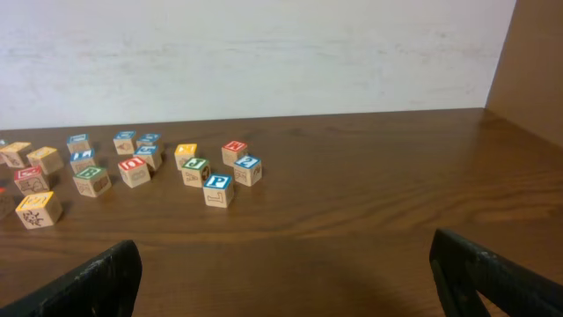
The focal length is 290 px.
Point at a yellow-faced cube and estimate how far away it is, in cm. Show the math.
Pixel: (40, 208)
Edge pixels: (36, 193), (42, 226)
Size in pixels = sqrt((42 - 36)^2 + (226 - 193)^2) = 34 px
Actual size ≈ 4.1 cm
Distance from the camera = focal length * actual size / size in pixels = 290 * 4.1 / 34 = 35.0 cm
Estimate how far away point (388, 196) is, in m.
0.39
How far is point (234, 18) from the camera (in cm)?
52.2
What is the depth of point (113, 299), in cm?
8.0
